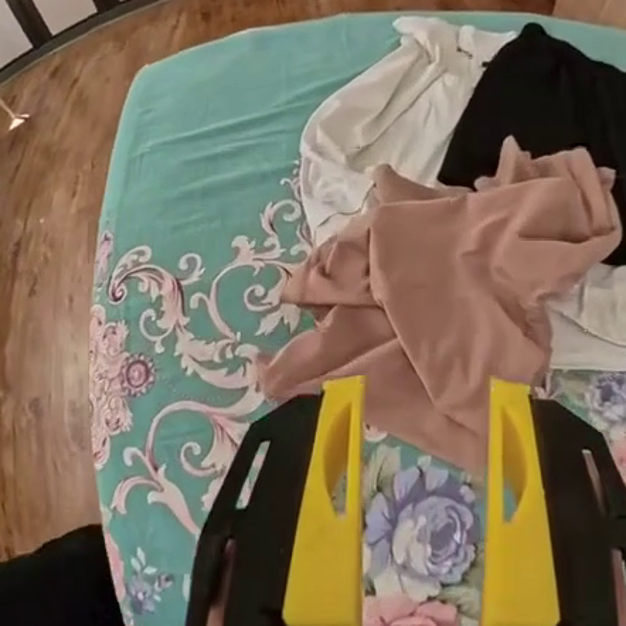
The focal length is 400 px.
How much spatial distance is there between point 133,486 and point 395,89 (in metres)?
0.679

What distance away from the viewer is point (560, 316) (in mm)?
425

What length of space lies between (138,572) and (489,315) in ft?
1.606

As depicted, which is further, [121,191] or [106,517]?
[121,191]

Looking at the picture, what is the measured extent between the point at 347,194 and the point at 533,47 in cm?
58.2

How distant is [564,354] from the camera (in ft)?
1.333

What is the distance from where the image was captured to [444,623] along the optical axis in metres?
0.323

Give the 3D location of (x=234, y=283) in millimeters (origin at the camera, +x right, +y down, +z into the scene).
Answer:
(-98, -37, 502)

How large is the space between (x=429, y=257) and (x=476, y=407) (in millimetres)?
169

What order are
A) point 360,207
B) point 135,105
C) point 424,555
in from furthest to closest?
point 135,105 > point 360,207 > point 424,555

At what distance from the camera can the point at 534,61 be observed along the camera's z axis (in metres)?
0.645

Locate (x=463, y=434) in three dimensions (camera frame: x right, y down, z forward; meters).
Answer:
(0.157, 0.126, 0.385)

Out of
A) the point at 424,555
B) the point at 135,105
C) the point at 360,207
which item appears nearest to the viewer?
the point at 424,555

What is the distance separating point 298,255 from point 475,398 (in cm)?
27.5

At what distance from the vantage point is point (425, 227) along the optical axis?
0.431 m

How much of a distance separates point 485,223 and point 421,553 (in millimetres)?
373

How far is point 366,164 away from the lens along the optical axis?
0.560 metres

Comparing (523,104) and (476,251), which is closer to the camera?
(476,251)

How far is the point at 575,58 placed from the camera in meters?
0.653

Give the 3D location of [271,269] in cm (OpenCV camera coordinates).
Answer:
(-5.2, -5.4, 50.3)

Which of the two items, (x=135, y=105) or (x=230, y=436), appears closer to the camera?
(x=230, y=436)

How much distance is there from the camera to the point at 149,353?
48.1 centimetres

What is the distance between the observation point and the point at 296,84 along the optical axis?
66.8 centimetres
